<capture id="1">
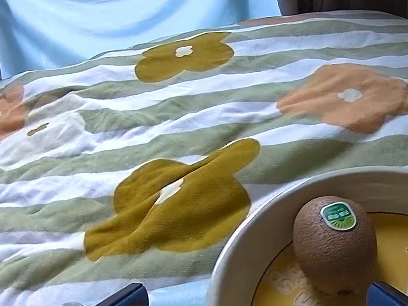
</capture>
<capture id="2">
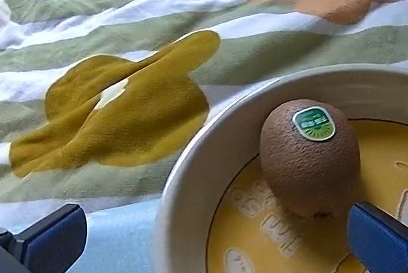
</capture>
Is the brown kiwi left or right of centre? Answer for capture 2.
right
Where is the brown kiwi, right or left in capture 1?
right
